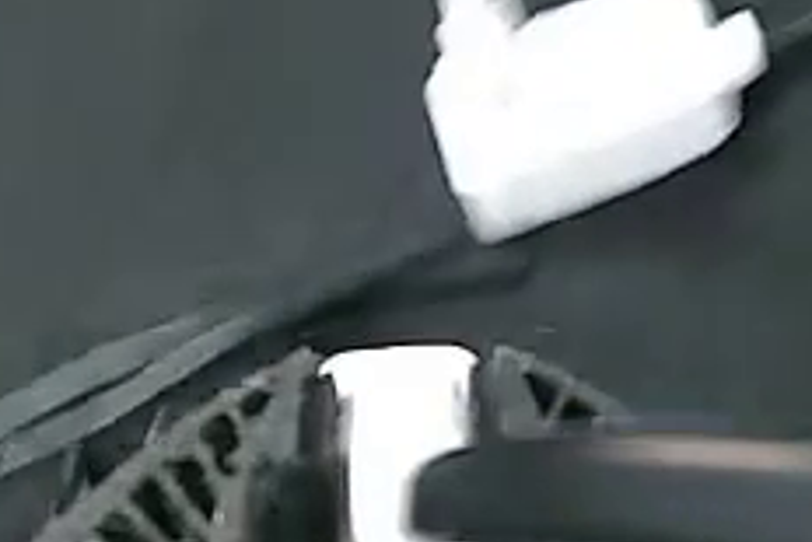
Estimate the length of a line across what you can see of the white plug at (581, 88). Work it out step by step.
True size ≈ 5.6 cm
Endpoints: (428, 80), (739, 98)
Apparent size = √((739 − 428)² + (98 − 80)²) = 312 px
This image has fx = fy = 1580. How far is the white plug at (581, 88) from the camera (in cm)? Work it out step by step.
Depth = focal length × true size ÷ apparent size = 1580 × 5.6 ÷ 312 = 28.4 cm
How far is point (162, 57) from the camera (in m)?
0.342
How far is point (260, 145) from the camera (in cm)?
32.0
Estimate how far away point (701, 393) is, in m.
0.263
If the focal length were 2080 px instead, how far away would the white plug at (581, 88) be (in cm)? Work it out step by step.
Depth = focal length × true size ÷ apparent size = 2080 × 5.6 ÷ 312 = 37.3 cm
